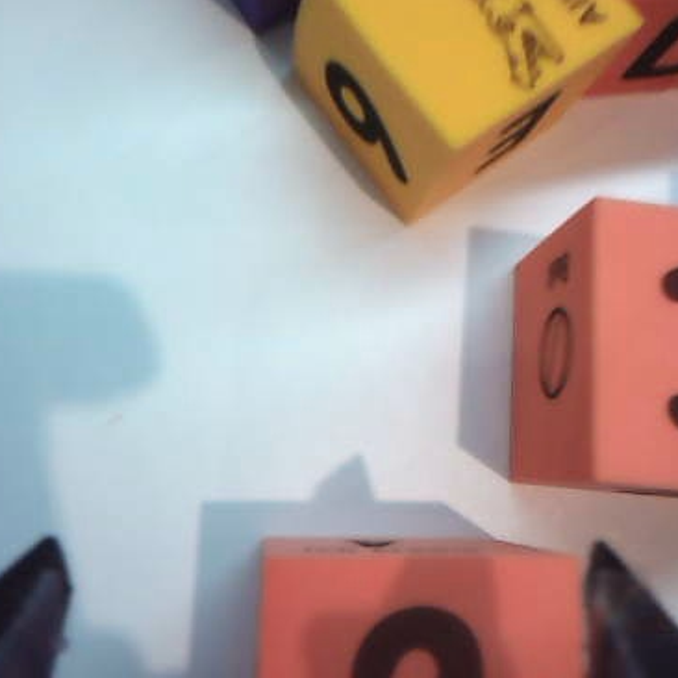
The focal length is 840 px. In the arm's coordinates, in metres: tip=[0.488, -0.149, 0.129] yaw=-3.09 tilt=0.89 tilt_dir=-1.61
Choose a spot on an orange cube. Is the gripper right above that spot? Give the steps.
Orange cube: pixel (419, 615)
Going straight down, the gripper lands at: (313, 570)
Error right in the image ≈ 0.017 m
Error up in the image ≈ -0.006 m
Image right, in the arm's axes = (cos(yaw), sin(yaw)) = (cos(-3.09), sin(-3.09)) = (-0.999, -0.052)
Image up, in the arm's axes = (-sin(yaw), cos(yaw)) = (0.052, -0.999)
Move = error right × image right + error up × image up = 0.017 × (-0.999, -0.052) + (-0.006) × (0.052, -0.999) = (-0.017, 0.005) m
New position = tip + move = (0.488, -0.149) + (-0.017, 0.005) = (0.471, -0.144) m
Length of the move = √((-0.017)² + 0.005²) = 0.018 m
Lined up (within 0.02 m)? 0.018 < 0.02, so yes
